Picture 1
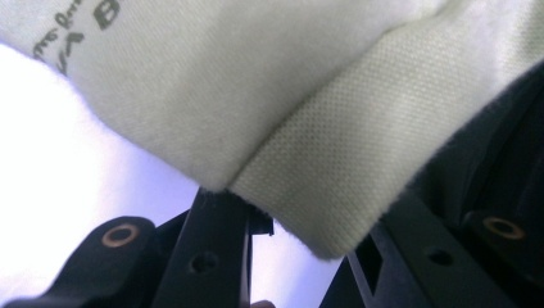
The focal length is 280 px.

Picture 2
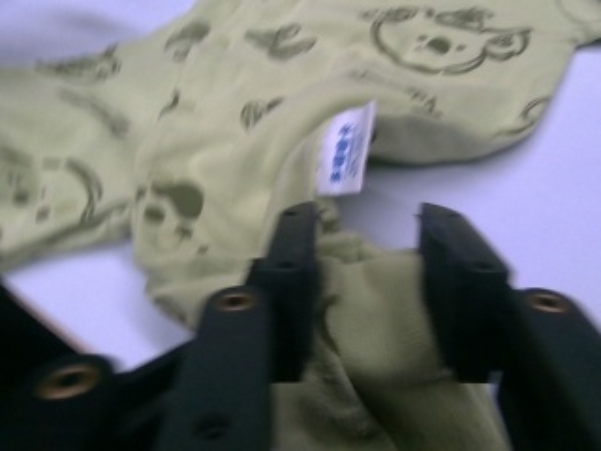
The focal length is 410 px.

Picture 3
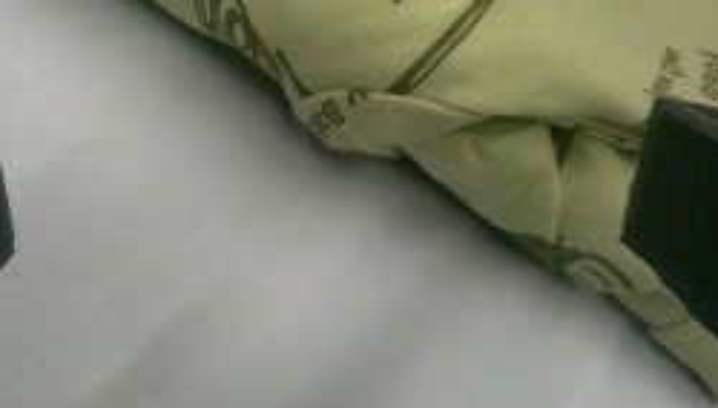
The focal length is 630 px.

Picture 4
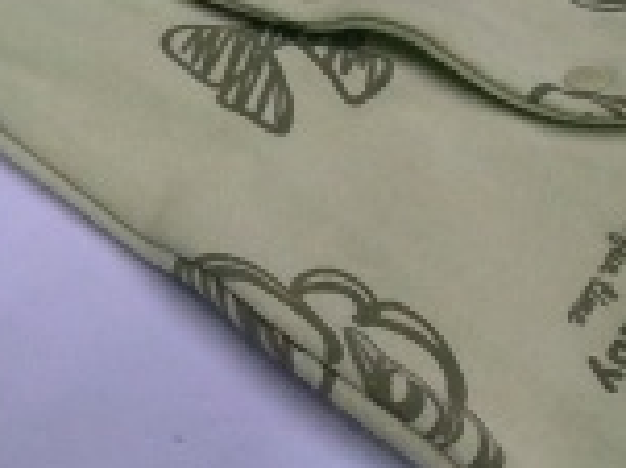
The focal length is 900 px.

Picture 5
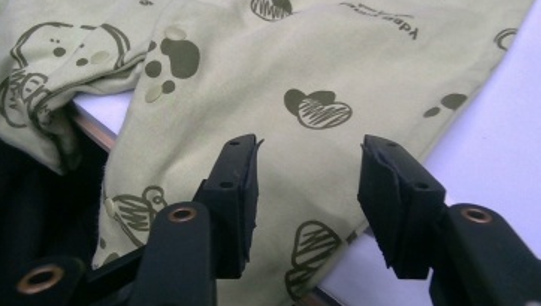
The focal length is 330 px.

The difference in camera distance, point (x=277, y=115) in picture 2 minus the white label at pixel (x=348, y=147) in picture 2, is 3.9 centimeters.
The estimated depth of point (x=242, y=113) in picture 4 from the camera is 16.6 centimeters.
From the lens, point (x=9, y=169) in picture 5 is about 21.5 centimeters away.
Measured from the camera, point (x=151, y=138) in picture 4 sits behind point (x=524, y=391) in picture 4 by 2.1 centimeters.
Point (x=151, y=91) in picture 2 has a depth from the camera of 23.2 centimeters.
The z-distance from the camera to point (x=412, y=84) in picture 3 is 13.2 centimeters.
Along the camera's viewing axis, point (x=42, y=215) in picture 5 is 20.8 centimeters out.
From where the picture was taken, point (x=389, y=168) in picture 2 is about 17.1 centimeters away.
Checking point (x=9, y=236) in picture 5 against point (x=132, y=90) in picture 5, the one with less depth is point (x=132, y=90) in picture 5.
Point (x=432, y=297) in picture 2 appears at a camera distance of 8.8 centimeters.
